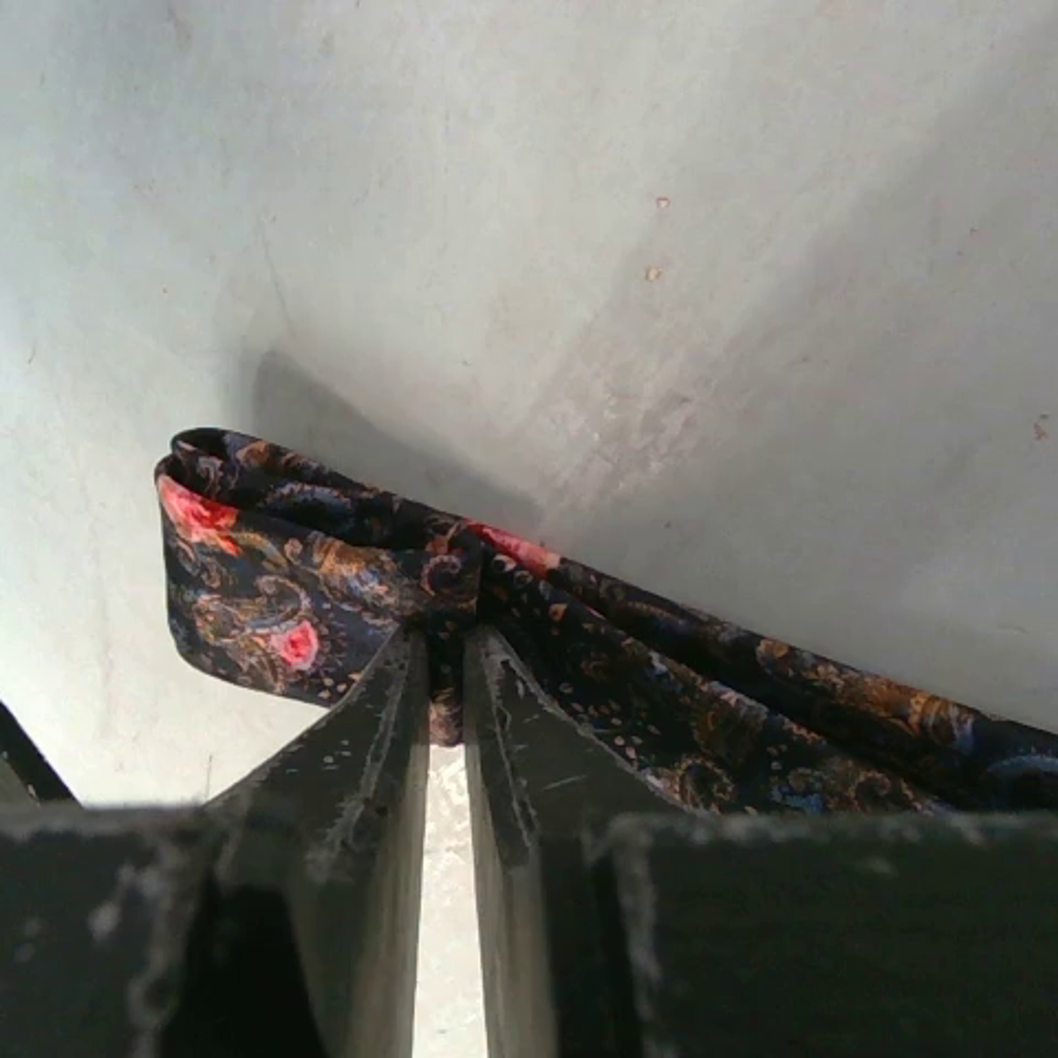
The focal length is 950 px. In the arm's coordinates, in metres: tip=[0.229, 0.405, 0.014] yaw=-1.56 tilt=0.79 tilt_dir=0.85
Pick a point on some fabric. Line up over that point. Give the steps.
Fabric: pixel (314, 563)
Spot straight below the gripper: (444, 644)
Gap right in the image ≈ -0.015 m
Gap up in the image ≈ 0.015 m
Image right, in the arm's axes = (cos(yaw), sin(yaw)) = (cos(-1.56), sin(-1.56)) = (0.011, -1.000)
Image up, in the arm's axes = (-sin(yaw), cos(yaw)) = (1.000, 0.011)
Move = gap right · image right + gap up · image up = -0.015 · (0.011, -1.000) + 0.015 · (1.000, 0.011) = (0.015, 0.015) m
Goal = tip + move = (0.229, 0.405) + (0.015, 0.015) = (0.244, 0.420) m
Distance to move = √(0.015² + 0.015²) = 0.021 m
Lined up already (within 0.02 m)? 0.021 ≥ 0.02, so no
